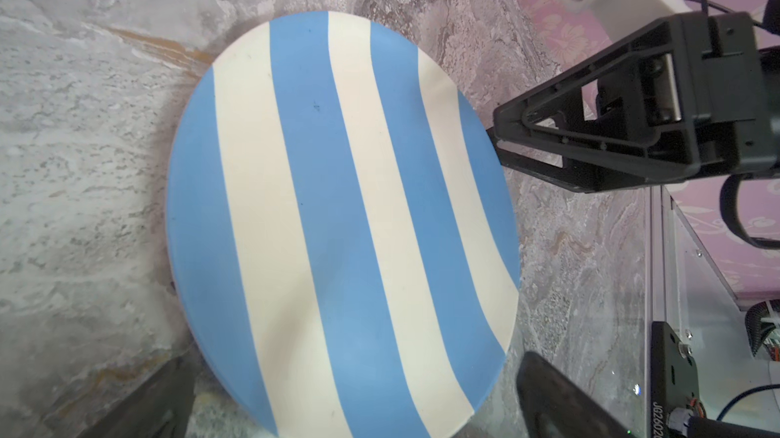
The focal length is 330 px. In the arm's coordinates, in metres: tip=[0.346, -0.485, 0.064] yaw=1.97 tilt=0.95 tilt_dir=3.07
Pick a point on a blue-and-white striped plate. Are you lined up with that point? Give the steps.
Blue-and-white striped plate: at (341, 216)
Going straight down, the gripper lands at: (298, 358)
Error right in the picture: about 0.022 m
Error up in the picture: about 0.055 m
Picture right, in the arm's axes = (cos(yaw), sin(yaw)) = (cos(1.97), sin(1.97)) = (-0.389, 0.921)
Picture up, in the arm's axes = (-sin(yaw), cos(yaw)) = (-0.921, -0.389)
Move = error right * picture right + error up * picture up = 0.022 * (-0.389, 0.921) + 0.055 * (-0.921, -0.389) = (-0.059, -0.001) m
New position = tip + move = (0.346, -0.485) + (-0.059, -0.001) = (0.287, -0.486) m
Distance to move = sqrt((-0.059)^2 + (-0.001)^2) = 0.059 m
Lined up (within 0.02 m)? 0.059 >= 0.02, so no
